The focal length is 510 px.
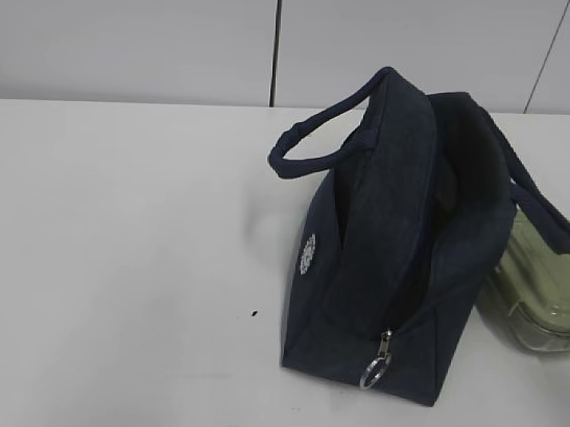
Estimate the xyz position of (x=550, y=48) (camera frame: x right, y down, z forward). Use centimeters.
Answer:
(38.8, -24.1, 73.7)

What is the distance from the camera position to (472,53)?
730 mm

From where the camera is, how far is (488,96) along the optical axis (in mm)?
784

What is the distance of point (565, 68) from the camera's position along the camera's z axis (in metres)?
0.763

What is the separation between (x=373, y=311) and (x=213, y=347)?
6.36 inches

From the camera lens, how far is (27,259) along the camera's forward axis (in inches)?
19.36

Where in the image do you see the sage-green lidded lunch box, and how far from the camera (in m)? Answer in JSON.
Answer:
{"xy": [559, 297], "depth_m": 0.430}

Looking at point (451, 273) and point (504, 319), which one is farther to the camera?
point (504, 319)

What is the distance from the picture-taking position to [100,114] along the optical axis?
688 millimetres

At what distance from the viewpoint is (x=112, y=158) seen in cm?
61.9

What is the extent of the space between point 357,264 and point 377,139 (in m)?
0.085

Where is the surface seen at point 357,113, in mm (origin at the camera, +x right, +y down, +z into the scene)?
(108, -149, 755)

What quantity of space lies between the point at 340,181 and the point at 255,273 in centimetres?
16.2

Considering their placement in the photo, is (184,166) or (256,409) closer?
(256,409)

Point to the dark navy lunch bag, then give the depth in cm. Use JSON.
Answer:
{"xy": [403, 248], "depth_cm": 31.8}

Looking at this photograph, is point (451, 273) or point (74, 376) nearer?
point (451, 273)

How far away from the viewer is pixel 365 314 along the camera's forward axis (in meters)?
0.343

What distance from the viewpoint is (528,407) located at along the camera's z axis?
0.423 metres

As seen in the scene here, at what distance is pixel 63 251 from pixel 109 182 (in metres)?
0.110
